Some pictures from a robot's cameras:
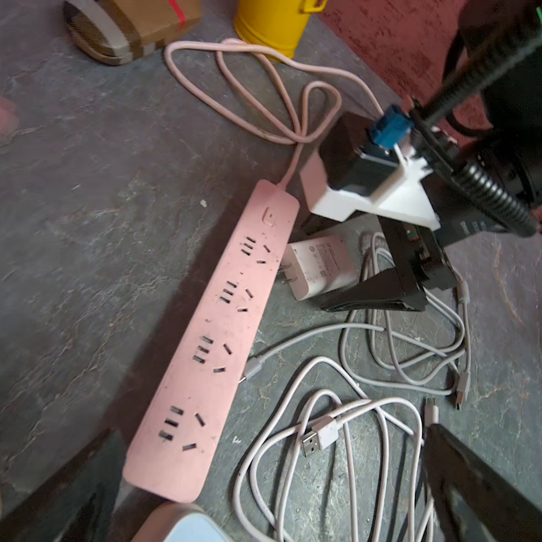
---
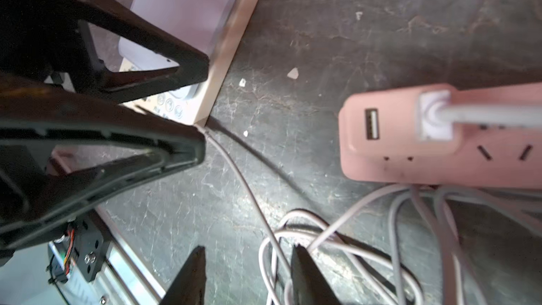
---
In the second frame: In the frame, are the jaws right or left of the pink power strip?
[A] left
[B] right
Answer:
A
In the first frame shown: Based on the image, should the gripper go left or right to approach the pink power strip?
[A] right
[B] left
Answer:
B
